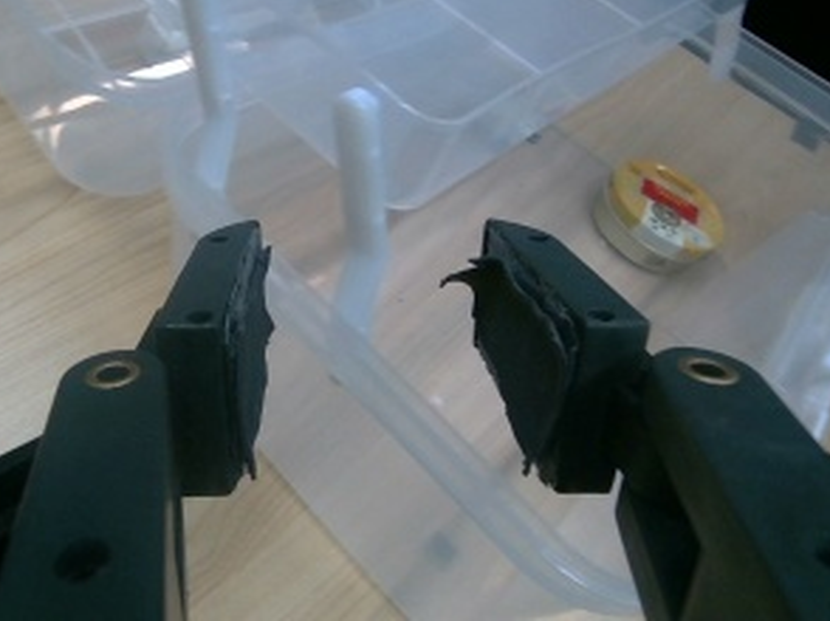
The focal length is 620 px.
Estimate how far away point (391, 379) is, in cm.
14.8
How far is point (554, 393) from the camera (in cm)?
8.5
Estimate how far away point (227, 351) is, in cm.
8.0
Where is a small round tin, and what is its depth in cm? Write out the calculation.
Location: (659, 218)
Opposite edges: (611, 180), (704, 254)
Apparent span = sqrt((704 - 611)**2 + (254 - 180)**2) = 119 px
Actual span ~ 6.3 cm
Distance = focal length * actual span / apparent span = 620 * 6.3 / 119 = 32.8 cm
